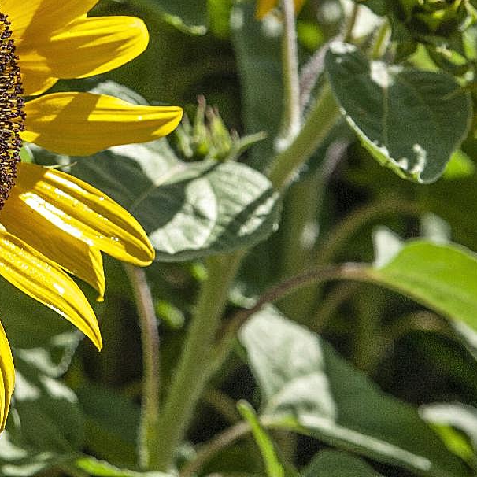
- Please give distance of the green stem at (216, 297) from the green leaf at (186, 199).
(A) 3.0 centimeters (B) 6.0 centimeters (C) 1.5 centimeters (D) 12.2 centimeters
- B
